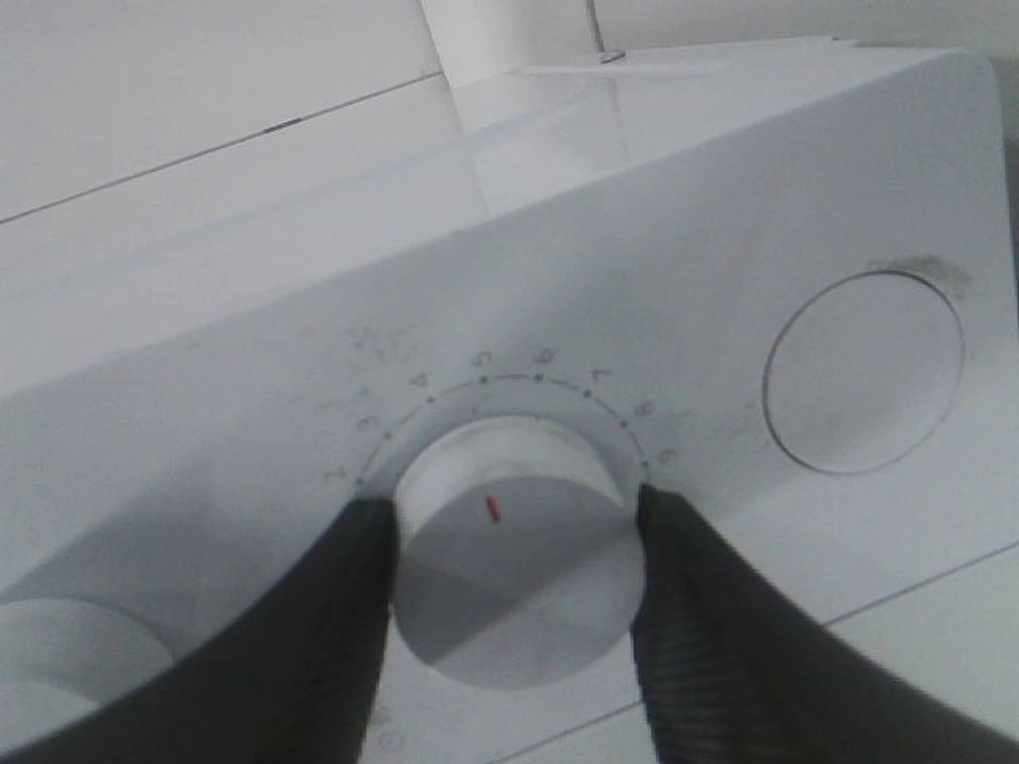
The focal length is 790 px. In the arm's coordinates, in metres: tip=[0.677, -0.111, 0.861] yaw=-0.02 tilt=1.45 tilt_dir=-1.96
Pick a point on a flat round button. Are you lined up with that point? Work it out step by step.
Flat round button: at (865, 370)
Spot straight below the gripper: (510, 556)
Error right in the image ≈ -0.008 m, ignoring height (the point only appears right of the landing spot because of the viewpoint)
Error up in the image ≈ -0.011 m, ignoring height (the point only appears above the landing spot because of the viewpoint)
Image right, in the arm's axes = (cos(yaw), sin(yaw)) = (cos(-0.02), sin(-0.02)) = (1.000, -0.020)
Image up, in the arm's axes = (-sin(yaw), cos(yaw)) = (0.020, 1.000)
Move = error right × image right + error up × image up = -0.008 × (1.000, -0.020) + (-0.011) × (0.020, 1.000) = (-0.008, -0.011) m
Goal = tip + move = (0.677, -0.111) + (-0.008, -0.011) = (0.669, -0.122) m
Distance to move = √((-0.008)² + (-0.011)²) = 0.014 m
Lined up (within 0.02 m)? 0.014 < 0.02, so yes
